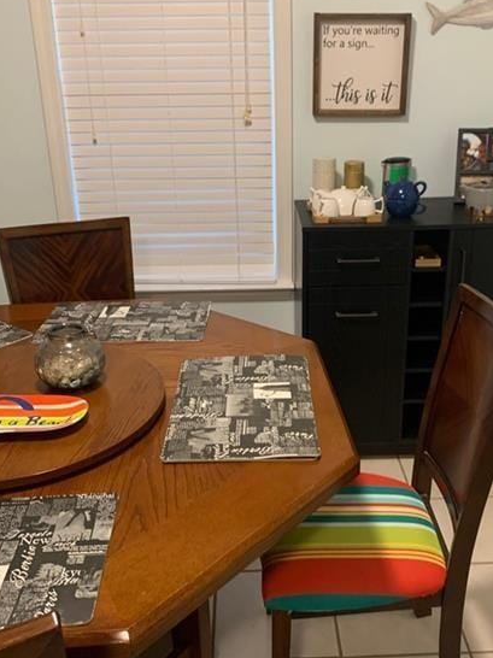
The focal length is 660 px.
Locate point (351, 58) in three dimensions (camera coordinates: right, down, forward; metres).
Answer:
(0.39, -1.00, 2.43)

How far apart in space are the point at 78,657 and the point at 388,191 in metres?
1.90

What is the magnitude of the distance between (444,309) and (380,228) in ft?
1.36

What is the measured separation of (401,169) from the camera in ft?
8.07

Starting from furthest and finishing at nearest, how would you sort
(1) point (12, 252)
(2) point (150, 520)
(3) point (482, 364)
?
(1) point (12, 252) > (3) point (482, 364) > (2) point (150, 520)

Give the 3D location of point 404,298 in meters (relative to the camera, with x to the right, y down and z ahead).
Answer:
(0.57, -0.11, 2.36)

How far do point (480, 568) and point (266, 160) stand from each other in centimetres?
165

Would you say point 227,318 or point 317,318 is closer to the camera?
point 227,318

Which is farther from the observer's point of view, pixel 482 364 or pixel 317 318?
pixel 317 318

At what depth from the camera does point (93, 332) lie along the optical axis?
1808 mm

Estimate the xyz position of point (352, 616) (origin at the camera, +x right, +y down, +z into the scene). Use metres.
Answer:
(0.30, 0.82, 1.88)

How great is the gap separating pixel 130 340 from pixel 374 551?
81cm

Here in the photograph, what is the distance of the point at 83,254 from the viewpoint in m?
2.20

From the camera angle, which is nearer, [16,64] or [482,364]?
[482,364]

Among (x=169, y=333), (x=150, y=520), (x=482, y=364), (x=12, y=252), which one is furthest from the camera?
(x=12, y=252)

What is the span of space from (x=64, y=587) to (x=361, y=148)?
82.2 inches

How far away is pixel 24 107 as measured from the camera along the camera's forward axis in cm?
254

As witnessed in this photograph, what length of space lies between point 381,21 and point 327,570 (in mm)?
1940

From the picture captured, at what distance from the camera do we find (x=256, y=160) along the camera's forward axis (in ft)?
8.56

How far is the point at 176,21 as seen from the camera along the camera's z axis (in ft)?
7.97

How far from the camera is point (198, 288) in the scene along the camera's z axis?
2764 mm

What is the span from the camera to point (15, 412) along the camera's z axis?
130cm

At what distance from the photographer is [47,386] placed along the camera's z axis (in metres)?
1.45
